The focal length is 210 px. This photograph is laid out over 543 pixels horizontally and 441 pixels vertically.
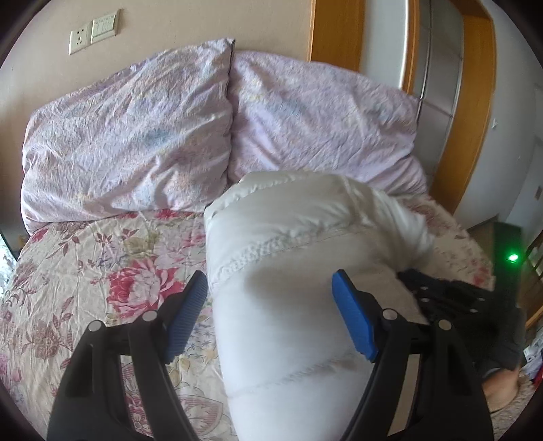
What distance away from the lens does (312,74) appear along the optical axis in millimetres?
373

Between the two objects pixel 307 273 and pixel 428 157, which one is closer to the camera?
pixel 307 273

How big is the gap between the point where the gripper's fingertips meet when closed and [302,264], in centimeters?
2.2

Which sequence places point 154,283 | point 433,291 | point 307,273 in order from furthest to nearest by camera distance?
point 154,283
point 433,291
point 307,273

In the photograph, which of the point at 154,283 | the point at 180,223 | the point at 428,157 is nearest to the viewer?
the point at 154,283

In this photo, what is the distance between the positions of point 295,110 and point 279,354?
406 millimetres

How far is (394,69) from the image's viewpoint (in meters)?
0.466

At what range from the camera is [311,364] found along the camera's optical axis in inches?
3.24

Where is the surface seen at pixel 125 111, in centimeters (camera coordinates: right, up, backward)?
(-29.1, 22.1, -29.8)

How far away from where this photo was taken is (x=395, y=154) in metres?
0.449

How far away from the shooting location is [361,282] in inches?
4.65

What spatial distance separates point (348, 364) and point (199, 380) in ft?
0.555

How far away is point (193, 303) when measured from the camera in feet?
0.291

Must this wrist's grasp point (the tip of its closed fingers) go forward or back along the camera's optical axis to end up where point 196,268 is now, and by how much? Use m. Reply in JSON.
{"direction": "forward", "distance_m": 0.152}

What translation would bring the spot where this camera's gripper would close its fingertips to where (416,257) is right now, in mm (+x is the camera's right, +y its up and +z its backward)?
(177, -8, -74)

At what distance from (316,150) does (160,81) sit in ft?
1.157

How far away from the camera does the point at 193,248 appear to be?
0.311m

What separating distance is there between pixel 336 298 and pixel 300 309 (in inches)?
0.81

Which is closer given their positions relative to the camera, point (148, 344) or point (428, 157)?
point (148, 344)

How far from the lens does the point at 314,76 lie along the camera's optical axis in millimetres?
374

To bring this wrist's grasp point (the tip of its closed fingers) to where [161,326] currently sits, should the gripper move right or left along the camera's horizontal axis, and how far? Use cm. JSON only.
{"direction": "left", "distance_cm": 4.2}

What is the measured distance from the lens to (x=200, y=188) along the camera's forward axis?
36.3 cm

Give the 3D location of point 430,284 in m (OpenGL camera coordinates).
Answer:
(0.168, -0.067, -0.165)

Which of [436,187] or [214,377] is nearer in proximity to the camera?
[214,377]

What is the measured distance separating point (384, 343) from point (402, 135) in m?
0.626

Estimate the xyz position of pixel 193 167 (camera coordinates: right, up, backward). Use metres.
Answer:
(-0.142, 0.100, -0.357)

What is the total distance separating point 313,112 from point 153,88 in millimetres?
328
